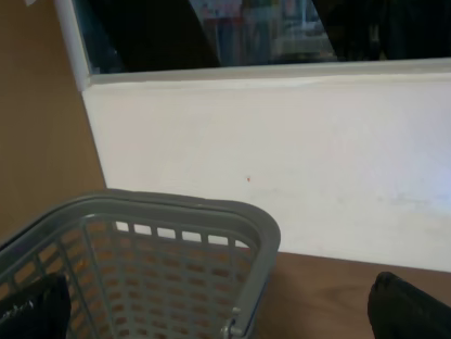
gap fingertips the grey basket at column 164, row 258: 36.7 centimeters.
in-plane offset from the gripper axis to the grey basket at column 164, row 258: 6.9 centimeters to the left, 22.9 centimeters down.
